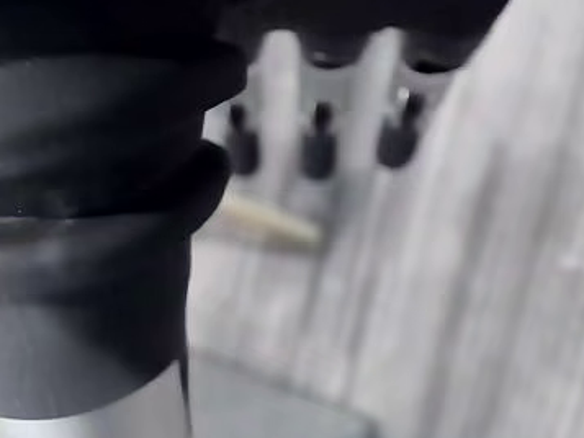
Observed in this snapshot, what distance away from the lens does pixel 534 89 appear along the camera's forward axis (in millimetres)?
574

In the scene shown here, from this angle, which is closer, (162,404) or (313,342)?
(162,404)

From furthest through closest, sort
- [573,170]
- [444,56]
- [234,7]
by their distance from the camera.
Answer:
[573,170]
[444,56]
[234,7]

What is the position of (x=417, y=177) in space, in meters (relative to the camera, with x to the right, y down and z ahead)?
(0.163, -0.054, 0.629)

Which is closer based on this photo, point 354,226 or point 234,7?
point 234,7

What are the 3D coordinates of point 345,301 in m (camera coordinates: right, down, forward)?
(0.074, 0.113, 0.664)

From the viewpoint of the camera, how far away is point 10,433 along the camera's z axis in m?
0.066

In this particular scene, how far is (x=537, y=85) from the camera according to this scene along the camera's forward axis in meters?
0.574

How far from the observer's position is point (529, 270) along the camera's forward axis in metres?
0.568

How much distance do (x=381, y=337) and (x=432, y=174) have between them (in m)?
0.223

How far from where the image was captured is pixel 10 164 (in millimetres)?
47

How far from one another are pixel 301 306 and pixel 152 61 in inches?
25.93

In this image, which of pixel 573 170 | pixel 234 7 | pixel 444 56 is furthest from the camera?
pixel 573 170

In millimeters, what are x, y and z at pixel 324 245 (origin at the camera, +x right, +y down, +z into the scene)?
(46, 38, 681)

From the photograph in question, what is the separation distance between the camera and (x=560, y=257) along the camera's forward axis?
0.555 m

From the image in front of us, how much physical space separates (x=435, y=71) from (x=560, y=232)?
51.4 cm

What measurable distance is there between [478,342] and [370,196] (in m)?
0.230

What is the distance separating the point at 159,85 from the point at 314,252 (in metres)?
0.643

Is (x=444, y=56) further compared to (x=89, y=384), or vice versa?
(x=444, y=56)

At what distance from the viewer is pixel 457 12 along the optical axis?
8.5 centimetres

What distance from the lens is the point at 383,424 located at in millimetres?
628

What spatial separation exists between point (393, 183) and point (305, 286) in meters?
0.190

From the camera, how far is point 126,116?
4.9 centimetres
